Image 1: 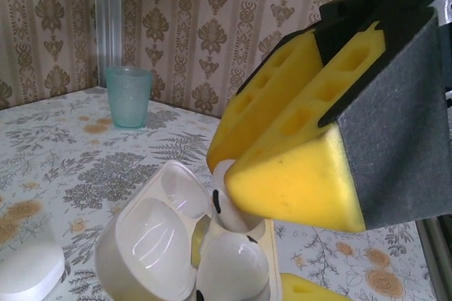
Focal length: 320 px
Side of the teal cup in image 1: left.
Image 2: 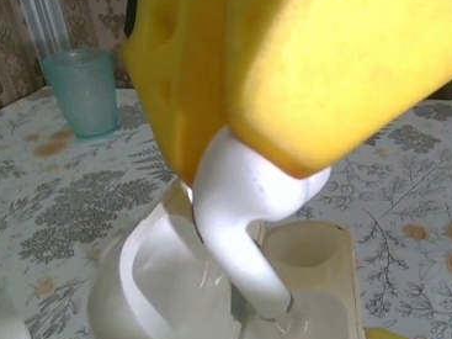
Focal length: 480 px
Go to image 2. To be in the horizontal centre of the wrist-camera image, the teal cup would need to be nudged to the right.
